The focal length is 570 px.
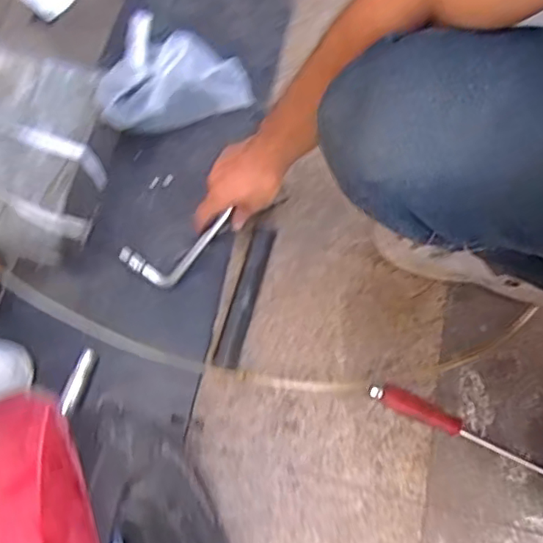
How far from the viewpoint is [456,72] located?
1.194 feet

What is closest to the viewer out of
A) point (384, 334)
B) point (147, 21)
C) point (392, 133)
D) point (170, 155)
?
point (392, 133)

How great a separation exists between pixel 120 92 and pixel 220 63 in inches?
6.93

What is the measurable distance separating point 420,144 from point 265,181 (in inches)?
12.13

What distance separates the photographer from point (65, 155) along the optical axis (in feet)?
2.415

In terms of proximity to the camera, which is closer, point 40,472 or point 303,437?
point 40,472

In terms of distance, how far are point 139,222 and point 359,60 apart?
501 mm

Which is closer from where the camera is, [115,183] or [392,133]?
[392,133]

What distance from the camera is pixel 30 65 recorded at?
773 millimetres

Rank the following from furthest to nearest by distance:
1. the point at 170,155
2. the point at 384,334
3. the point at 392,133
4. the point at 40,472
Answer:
the point at 170,155 > the point at 384,334 > the point at 392,133 > the point at 40,472

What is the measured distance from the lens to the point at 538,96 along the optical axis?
1.201ft

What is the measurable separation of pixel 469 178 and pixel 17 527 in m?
0.332

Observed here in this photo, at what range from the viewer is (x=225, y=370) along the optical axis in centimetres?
74.9

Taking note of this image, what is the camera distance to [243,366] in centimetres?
74.7

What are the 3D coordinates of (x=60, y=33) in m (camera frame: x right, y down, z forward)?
(-0.370, -0.418, 0.965)

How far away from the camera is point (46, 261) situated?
2.585 ft

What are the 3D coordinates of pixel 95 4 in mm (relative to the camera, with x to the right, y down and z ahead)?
(-316, -479, 988)

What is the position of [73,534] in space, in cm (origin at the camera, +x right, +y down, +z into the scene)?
(-11.2, 14.8, 32.0)

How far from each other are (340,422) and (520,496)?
0.223m

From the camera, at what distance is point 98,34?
1025 millimetres

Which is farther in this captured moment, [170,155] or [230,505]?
[170,155]

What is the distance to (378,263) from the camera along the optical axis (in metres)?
0.814

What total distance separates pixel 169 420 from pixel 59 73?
0.502m
